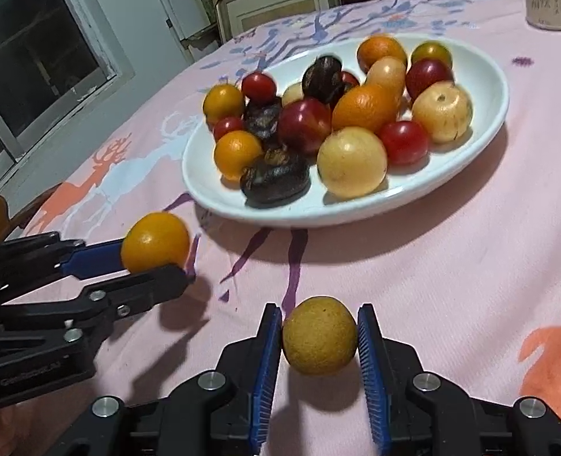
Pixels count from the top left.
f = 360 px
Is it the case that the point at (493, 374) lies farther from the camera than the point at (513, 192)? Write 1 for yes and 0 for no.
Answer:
0
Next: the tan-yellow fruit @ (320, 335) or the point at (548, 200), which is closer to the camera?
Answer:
tan-yellow fruit @ (320, 335)
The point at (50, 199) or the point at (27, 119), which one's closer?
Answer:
point at (50, 199)
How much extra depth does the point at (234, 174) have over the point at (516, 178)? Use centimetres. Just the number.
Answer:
7.7
